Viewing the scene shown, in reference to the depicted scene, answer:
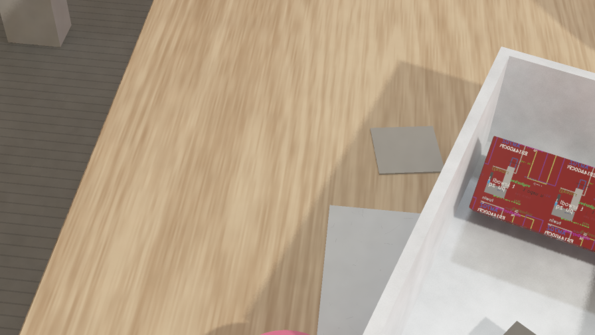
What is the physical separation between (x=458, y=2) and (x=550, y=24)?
0.12 meters

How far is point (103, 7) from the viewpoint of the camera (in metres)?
2.47

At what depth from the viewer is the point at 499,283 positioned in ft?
2.58

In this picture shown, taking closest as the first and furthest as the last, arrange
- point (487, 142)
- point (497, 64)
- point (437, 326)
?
point (437, 326)
point (497, 64)
point (487, 142)

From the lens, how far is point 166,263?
79.7 centimetres

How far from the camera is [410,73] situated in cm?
100.6

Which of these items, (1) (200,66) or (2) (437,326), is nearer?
(2) (437,326)

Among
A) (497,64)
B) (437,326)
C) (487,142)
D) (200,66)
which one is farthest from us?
(200,66)

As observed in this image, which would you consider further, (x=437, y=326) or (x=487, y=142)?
(x=487, y=142)

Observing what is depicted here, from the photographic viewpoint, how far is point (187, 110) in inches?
37.37

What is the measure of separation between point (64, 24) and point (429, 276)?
1.80 meters

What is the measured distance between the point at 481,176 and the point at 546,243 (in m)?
0.10

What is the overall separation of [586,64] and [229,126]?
0.44m

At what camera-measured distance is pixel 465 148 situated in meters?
0.74

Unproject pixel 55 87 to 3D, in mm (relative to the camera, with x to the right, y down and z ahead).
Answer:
(-633, -209, 2213)

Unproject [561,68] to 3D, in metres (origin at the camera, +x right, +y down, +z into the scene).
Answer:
(0.258, -0.097, 0.825)

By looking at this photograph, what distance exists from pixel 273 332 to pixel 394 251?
176mm

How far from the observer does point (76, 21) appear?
2416 mm

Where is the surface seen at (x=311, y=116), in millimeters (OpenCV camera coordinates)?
(15, -57, 947)

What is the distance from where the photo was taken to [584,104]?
32.90 inches

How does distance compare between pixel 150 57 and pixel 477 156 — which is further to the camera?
pixel 150 57

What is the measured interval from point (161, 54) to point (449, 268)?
1.455 feet

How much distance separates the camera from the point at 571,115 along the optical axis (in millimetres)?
851
